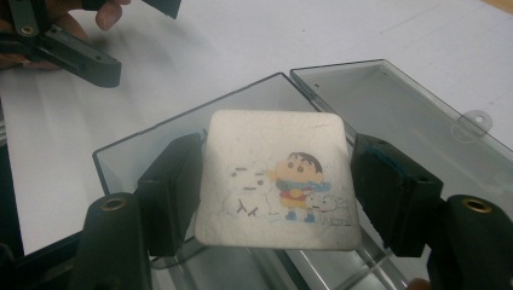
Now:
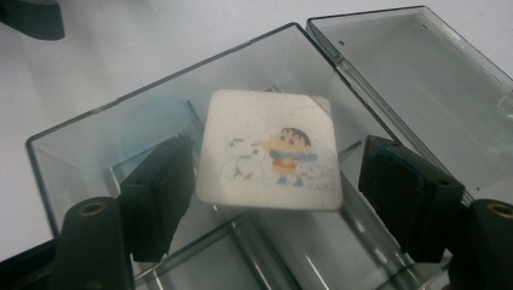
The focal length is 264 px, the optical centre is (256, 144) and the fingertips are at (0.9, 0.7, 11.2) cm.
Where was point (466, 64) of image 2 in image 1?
[421, 101]
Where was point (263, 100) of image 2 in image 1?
[267, 121]
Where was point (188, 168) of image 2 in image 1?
[199, 169]
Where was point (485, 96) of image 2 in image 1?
[439, 124]
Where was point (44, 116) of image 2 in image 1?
[92, 146]
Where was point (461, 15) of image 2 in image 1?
[413, 65]
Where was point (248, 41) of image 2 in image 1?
[247, 85]
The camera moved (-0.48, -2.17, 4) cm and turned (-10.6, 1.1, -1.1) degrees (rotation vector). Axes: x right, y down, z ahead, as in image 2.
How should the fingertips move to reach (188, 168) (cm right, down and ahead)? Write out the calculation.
In image 1: (199, 169)
Lens distortion: small
Corrected for the turn = (199, 169) rotated by (10.6, -1.1, 1.1) degrees = (194, 119)
Parallax in y = 119 - 168 = -49 px
Pixels from centre = 119 - 144 = -25 px
Depth = (focal length * move down - pixels from centre * move ahead) / parallax = (264 * (-2.17) - (-25) * 4) / (-49) = (-572.88 - (-100)) / (-49) = -472.88 / (-49) = 9.7 cm
Right of the camera = (x - centre x) * depth / focal length = (188 - 256) * 9.7 / 264 = -2.5 cm
Down from the camera = (y - centre y) * depth / focal length = (168 - 144) * 9.7 / 264 = 0.9 cm
Offset = (right, down, depth) - fingertips = (-2.5, 0.9, 9.7) - (0.9, 0.7, 11.2) = (-3.4, 0.2, -1.5) cm
Between the fingers? maybe
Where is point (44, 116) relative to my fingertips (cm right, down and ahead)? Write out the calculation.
In image 1: (92, 146)
Lens distortion: small
Corrected for the turn = (92, 146) rotated by (10.6, -1.1, 1.1) degrees = (82, 93)
Parallax in x = 82 - 44 = 38 px
Pixels from centre = 82 - 256 = -174 px
Depth = (focal length * move right - pixels from centre * move ahead) / parallax = (264 * (-0.48) - (-174) * 4) / 38 = (-126.72 - (-696)) / 38 = 569.28 / 38 = 15.0 cm
Right of the camera ≈ -12.2 cm
Down from the camera ≈ -1.6 cm
Offset = (right, down, depth) - fingertips = (-12.2, -1.6, 15.0) - (0.9, 0.7, 11.2) = (-13.1, -2.3, 3.8) cm
Between the fingers? no
